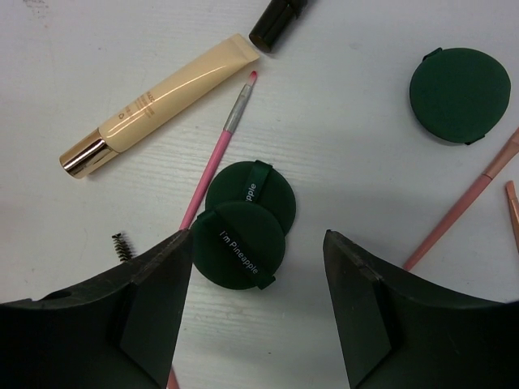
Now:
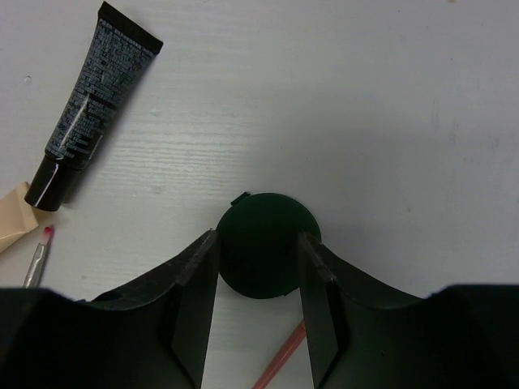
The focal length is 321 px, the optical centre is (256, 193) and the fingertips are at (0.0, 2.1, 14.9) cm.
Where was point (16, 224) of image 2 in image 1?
[238, 55]
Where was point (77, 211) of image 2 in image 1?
[279, 61]
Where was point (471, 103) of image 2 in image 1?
out of view
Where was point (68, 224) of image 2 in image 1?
[269, 72]
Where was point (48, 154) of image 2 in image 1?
out of view
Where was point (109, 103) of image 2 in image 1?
out of view
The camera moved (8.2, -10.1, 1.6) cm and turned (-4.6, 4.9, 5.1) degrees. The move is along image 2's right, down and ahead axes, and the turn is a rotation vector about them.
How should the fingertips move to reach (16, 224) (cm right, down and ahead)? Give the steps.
In image 1: (238, 55)
Lens distortion: small
Corrected for the turn = (238, 55) rotated by (4.6, -4.9, -5.1) degrees = (195, 25)
Parallax in y = 25 - 224 = -199 px
Pixels from centre = 25 - 193 = -168 px
Depth = (focal length * move down - pixels from centre * move ahead) / parallax = (321 * (-10.1) - (-168) * 1.6) / (-199) = (-3242.1 - (-268.8)) / (-199) = -2973.3 / (-199) = 14.9 cm
Right of the camera ~ -11.3 cm
Down from the camera ~ 1.5 cm
From the fingertips = (right, down, depth) - fingertips = (-11.3, 1.5, 14.9) - (0.0, 2.1, 14.9) = (-11.3, -0.6, 0.0) cm
Would the fingertips close on that exact spot? no
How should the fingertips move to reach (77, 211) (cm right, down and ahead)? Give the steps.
In image 1: (279, 61)
Lens distortion: small
Corrected for the turn = (279, 61) rotated by (4.6, -4.9, -5.1) degrees = (238, 30)
Parallax in y = 30 - 211 = -181 px
Pixels from centre = 30 - 193 = -163 px
Depth = (focal length * move down - pixels from centre * move ahead) / parallax = (321 * (-10.1) - (-163) * 1.6) / (-181) = (-3242.1 - (-260.8)) / (-181) = -2981.3 / (-181) = 16.5 cm
Right of the camera = (x - centre x) * depth / focal length = (77 - 256) * 16.5 / 321 = -9.2 cm
Down from the camera = (y - centre y) * depth / focal length = (211 - 193) * 16.5 / 321 = 0.9 cm
From the fingertips = (right, down, depth) - fingertips = (-9.2, 0.9, 16.5) - (0.0, 2.1, 14.9) = (-9.2, -1.2, 1.6) cm
Would the fingertips close on that exact spot? no
